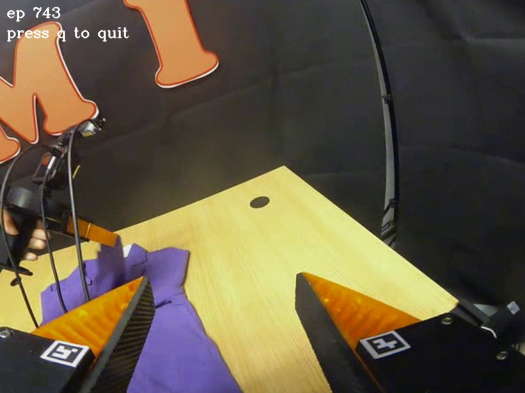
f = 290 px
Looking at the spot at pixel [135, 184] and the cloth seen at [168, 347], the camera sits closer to the cloth seen at [168, 347].
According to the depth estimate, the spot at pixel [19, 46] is thirty-six centimetres from the camera.
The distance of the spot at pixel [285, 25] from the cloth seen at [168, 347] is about eighty-one centimetres.
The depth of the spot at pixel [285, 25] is fifty-eight centimetres.
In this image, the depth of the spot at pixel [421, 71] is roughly sixty-two centimetres.
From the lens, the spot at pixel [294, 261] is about fifty-four centimetres away.
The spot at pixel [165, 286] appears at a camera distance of fifty-one centimetres.
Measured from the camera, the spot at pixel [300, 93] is seventy-two centimetres away.
